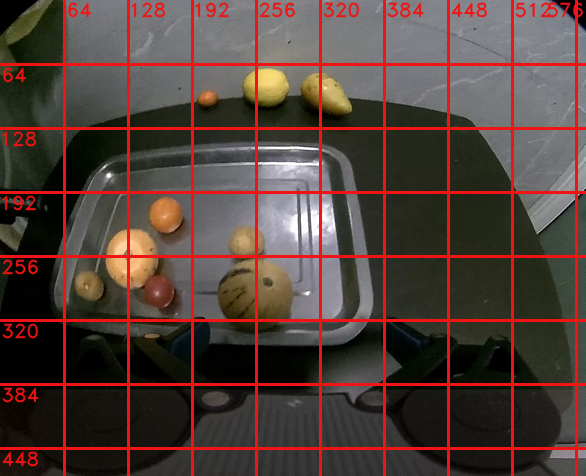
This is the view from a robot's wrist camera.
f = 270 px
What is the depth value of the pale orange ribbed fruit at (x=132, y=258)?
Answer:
0.175 m
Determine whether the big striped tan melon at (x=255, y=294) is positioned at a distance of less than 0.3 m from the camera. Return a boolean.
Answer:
true
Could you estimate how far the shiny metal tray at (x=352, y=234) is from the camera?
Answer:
0.218 m
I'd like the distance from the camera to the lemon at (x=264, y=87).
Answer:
0.268 m
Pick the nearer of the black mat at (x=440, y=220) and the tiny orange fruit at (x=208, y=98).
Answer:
the black mat
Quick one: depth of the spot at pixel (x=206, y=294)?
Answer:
0.209 m
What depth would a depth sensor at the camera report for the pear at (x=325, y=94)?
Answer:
0.273 m
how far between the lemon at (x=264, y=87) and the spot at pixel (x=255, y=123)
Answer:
0.048 m
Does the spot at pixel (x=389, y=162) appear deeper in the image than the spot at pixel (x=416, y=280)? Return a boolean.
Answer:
true
